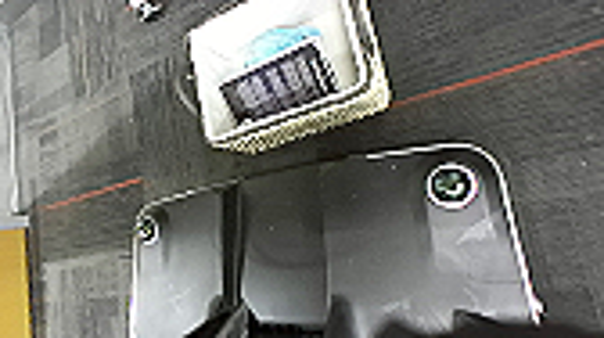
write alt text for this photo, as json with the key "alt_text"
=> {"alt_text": "a pale basket holding a dark patterned item and something light blue, on a grey carpet with a thin red line, with a grey plastic surface in the foreground"}
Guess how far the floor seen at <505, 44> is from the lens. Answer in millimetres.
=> Approx. 593 mm
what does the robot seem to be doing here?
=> it seems to be approaching a container on the floor, maybe to take something out or put something in.
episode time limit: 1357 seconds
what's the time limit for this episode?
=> 1357 seconds
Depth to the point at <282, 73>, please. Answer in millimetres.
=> Approx. 668 mm
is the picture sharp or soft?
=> soft and low-res
